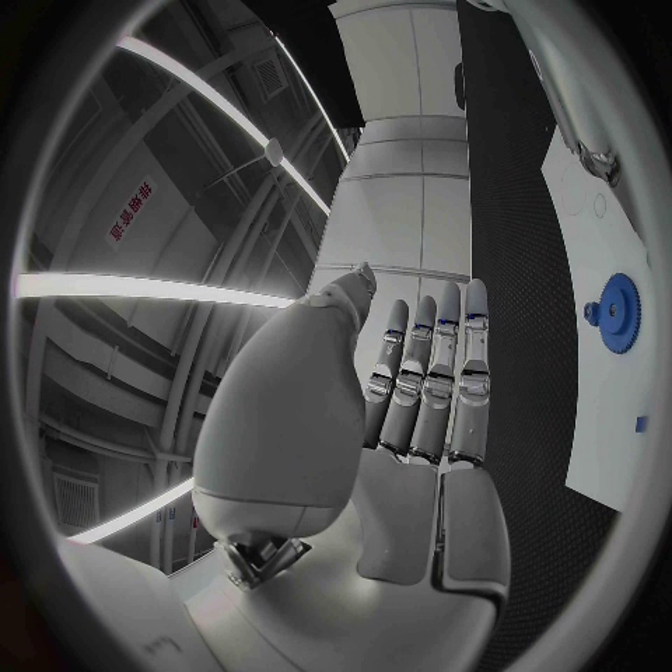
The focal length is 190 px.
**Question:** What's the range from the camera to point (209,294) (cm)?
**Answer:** It's 114.4 cm away.

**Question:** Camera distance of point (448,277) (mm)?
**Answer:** About 1017 mm.

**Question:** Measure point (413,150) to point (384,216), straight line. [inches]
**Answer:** approx 36.0 in

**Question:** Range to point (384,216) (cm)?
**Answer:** It's 135.7 cm away.

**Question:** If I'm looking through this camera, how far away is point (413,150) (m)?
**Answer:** About 1.523 m from the camera.

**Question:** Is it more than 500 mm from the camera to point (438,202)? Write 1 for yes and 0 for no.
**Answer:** 1

